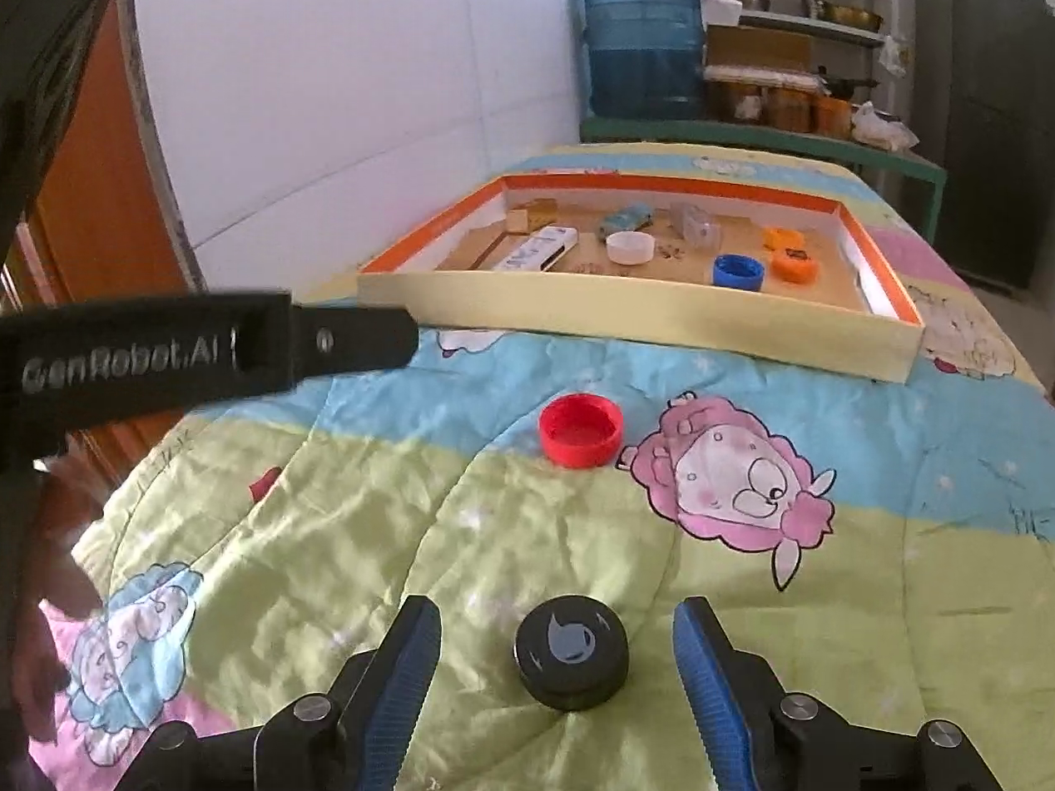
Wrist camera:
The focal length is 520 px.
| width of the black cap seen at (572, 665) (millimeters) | 29 |
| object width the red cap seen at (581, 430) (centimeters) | 3 |
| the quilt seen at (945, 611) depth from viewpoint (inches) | 5 |
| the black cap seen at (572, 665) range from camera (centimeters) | 12 |
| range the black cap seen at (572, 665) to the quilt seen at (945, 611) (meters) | 0.12 |
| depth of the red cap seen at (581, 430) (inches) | 8 |
